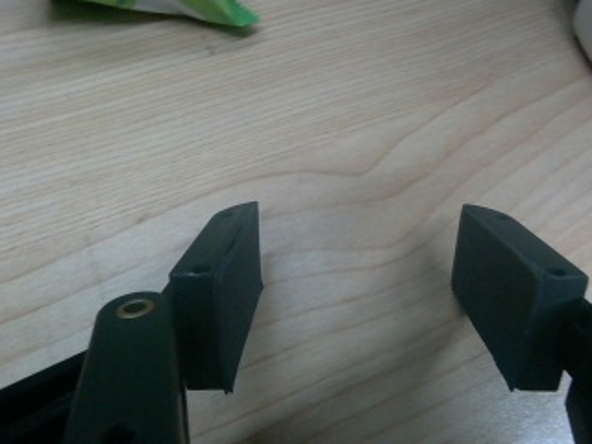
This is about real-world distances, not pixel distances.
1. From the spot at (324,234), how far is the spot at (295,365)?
~36 mm
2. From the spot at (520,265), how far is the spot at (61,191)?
~125 mm
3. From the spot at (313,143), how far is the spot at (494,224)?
~65 mm
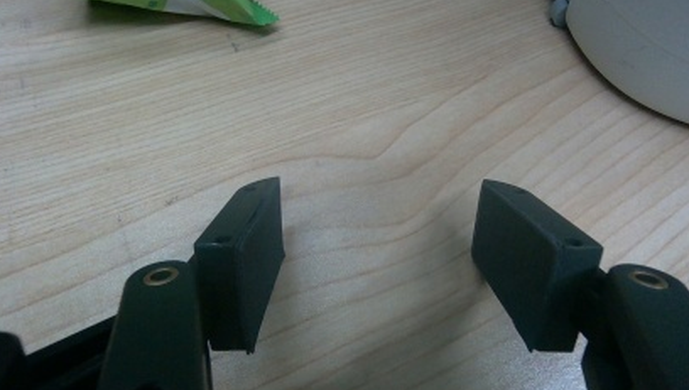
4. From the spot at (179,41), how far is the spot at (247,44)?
~28 mm
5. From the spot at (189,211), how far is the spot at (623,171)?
~141 mm
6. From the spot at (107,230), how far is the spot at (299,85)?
~81 mm
